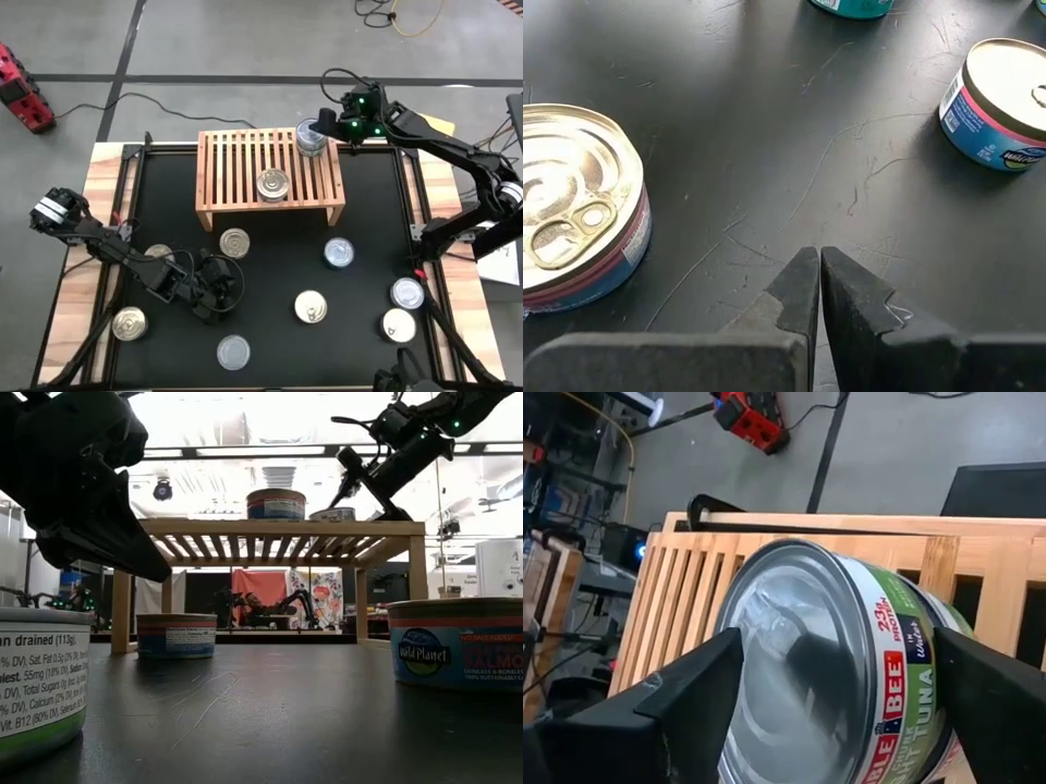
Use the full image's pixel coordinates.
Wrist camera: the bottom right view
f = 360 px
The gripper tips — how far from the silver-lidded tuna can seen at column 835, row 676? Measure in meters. 0.019 m.
